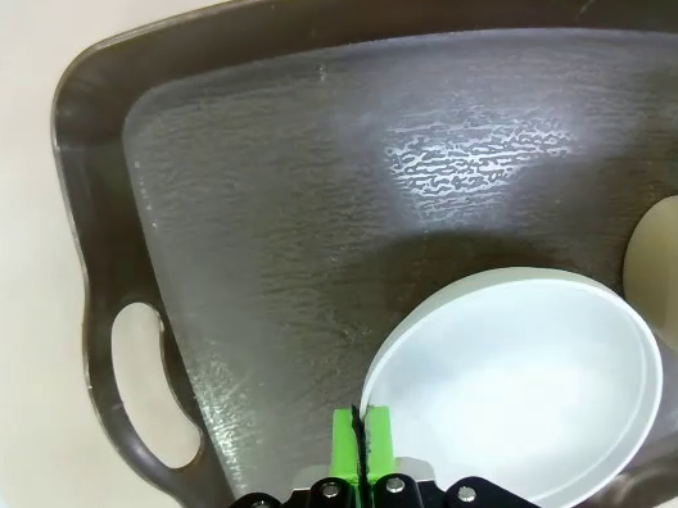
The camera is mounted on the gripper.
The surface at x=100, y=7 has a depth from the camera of 14.0 centimeters.
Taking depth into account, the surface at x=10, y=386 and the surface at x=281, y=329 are 14.0 centimeters apart.
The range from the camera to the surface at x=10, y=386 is 18.0 centimeters.
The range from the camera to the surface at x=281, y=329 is 18.8 centimeters.
